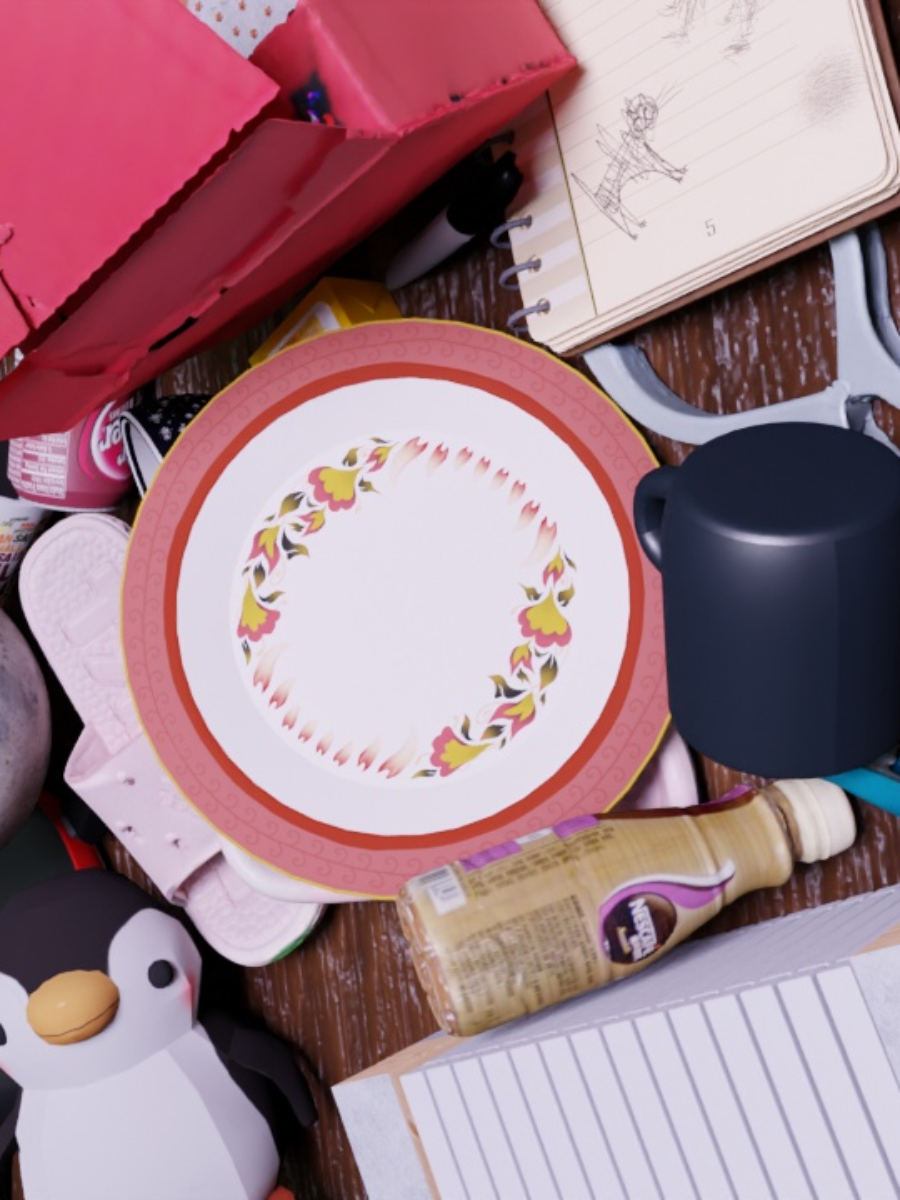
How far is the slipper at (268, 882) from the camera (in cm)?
64.1
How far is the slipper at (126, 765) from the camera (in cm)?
72.9
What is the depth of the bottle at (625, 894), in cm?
55.3
